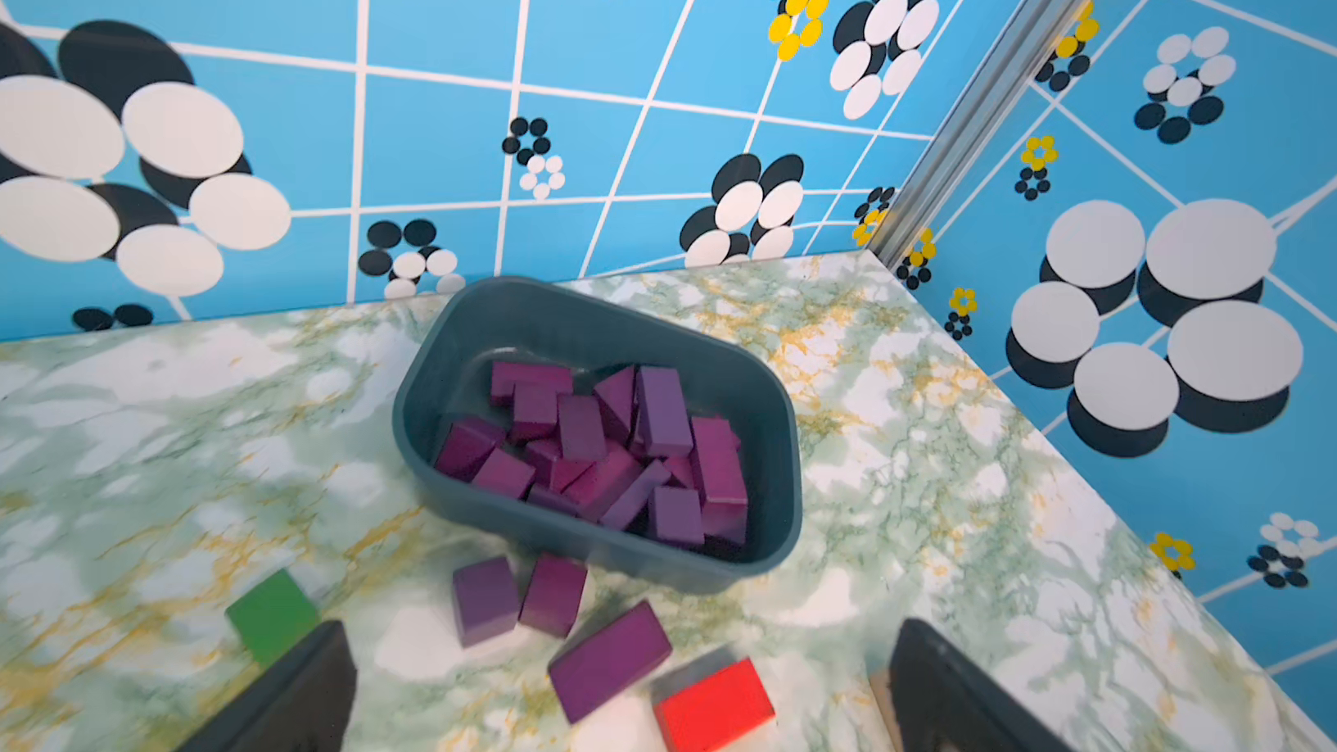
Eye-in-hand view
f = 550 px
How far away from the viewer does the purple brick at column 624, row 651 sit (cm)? 30.0
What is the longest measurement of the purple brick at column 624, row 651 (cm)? 6.5
